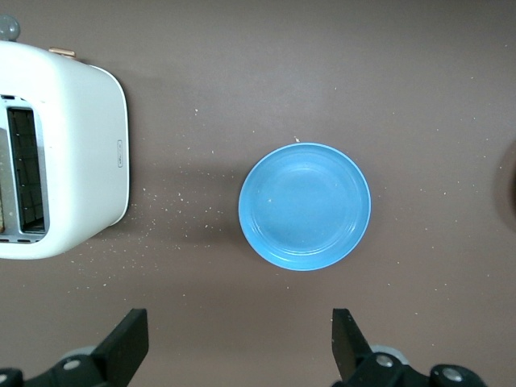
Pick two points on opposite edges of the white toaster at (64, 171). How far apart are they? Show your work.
Physical span ≈ 21.0 cm
Opposite edges: (64, 56), (64, 251)
Span in the image = 251 - 56 = 195 px
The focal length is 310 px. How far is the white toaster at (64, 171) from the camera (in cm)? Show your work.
Distance from the camera = focal length · physical span / span in the image = 310 · 21.0 / 195 = 33.4 cm
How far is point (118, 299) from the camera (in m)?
0.523
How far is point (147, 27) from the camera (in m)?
0.433
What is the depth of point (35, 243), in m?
0.327
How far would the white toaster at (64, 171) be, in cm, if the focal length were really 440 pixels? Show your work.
Distance from the camera = focal length · physical span / span in the image = 440 · 21.0 / 195 = 47.4 cm
